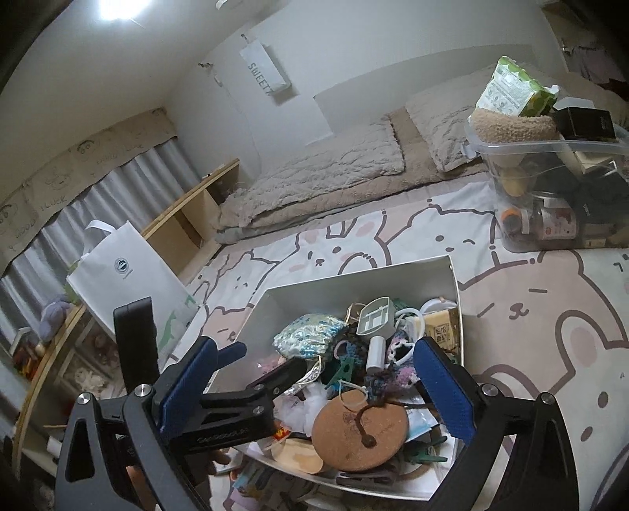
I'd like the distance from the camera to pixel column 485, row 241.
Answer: 38.5 cm
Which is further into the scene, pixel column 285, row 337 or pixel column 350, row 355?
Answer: pixel column 285, row 337
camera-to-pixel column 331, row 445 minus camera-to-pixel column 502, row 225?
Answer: -14.7 cm
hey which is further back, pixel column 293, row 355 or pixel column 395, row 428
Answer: pixel column 293, row 355
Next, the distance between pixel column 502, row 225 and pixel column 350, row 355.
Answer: 35.1 cm
